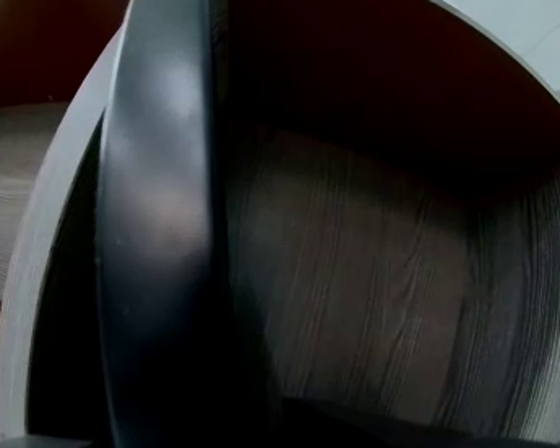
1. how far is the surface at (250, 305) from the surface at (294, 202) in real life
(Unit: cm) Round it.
9
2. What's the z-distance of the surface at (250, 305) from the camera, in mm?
162
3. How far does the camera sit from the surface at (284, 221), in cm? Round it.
19
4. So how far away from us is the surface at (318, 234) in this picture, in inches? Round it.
7
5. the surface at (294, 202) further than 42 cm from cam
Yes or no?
No.
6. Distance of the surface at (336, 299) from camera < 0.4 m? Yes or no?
Yes.
